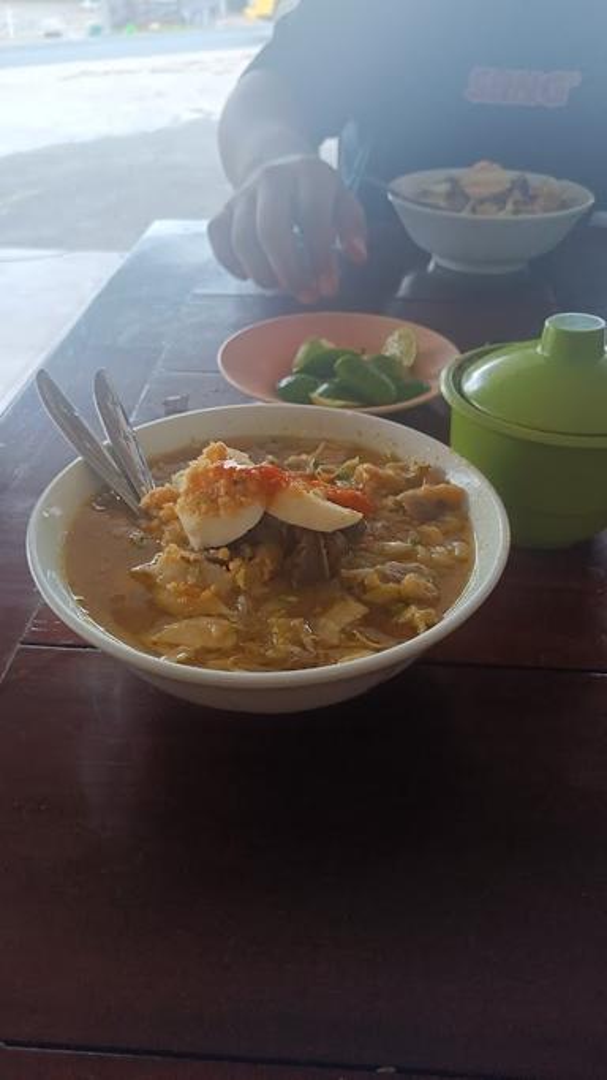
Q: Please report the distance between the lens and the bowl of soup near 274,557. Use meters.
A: Approximately 0.572 m.
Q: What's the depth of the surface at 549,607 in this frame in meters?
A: Its depth is about 0.619 m.
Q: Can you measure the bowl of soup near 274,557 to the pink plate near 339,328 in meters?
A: approx 0.319 m
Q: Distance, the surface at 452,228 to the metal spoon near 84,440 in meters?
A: It's about 0.387 m.
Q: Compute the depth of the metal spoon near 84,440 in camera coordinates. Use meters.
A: That's 0.631 m.
